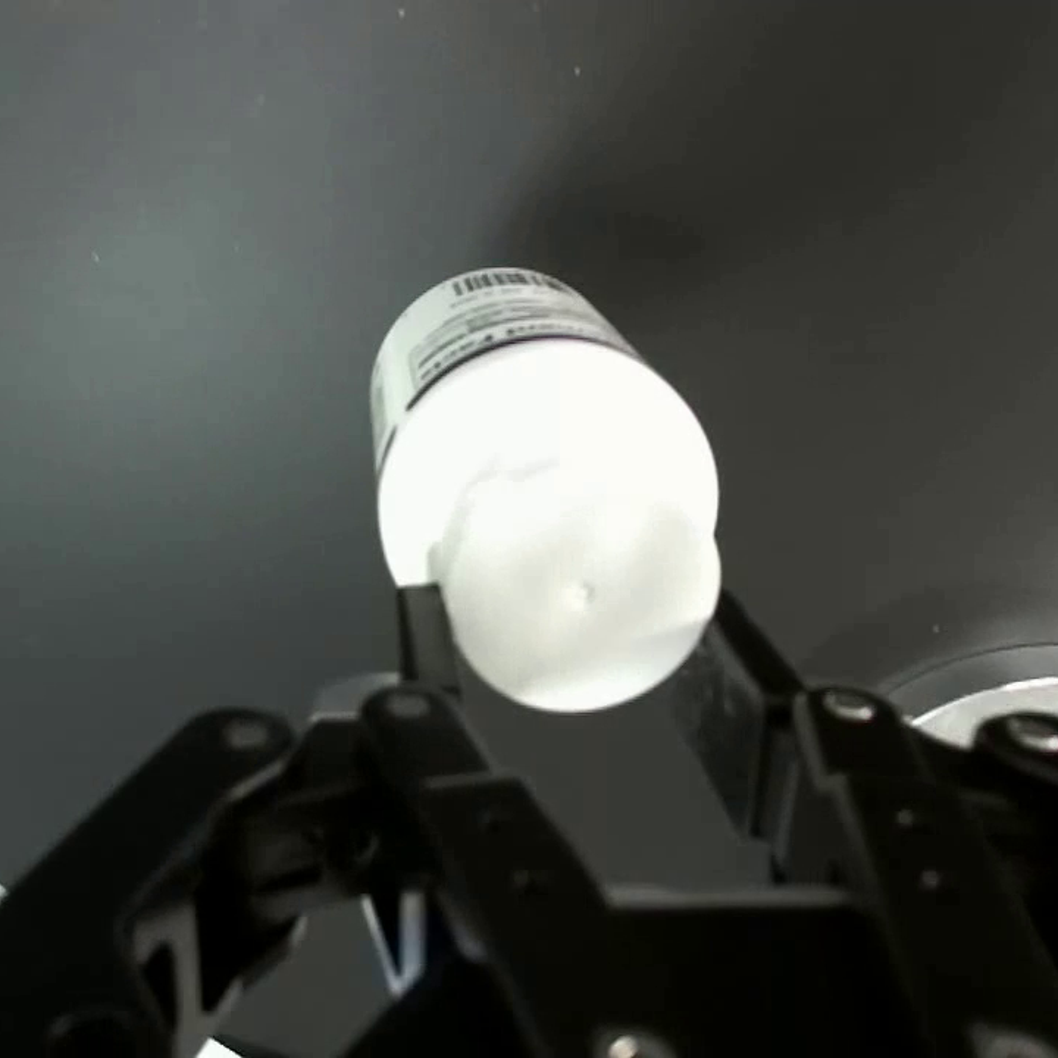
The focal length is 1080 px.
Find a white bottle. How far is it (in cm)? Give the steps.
Location: (544, 450)
Edge pixels: (434, 583), (663, 380)
Span in the image = sqrt((663 - 434)^2 + (583 - 380)^2) = 306 px
Real span: about 4.7 cm
Distance = focal length * real span / span in the image = 1080 * 4.7 / 306 = 16.6 cm
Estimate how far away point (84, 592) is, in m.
0.400
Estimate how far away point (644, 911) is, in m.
0.095
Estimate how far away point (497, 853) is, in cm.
9.3
